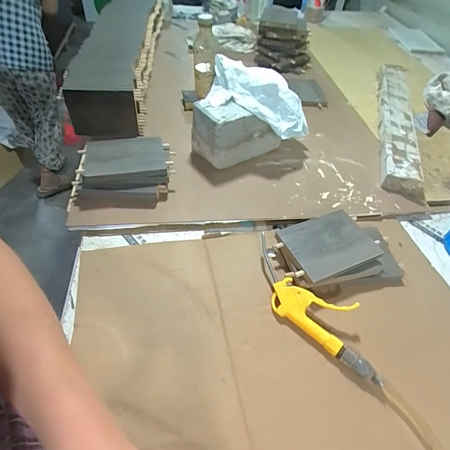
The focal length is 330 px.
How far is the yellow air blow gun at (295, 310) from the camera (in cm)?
52.4
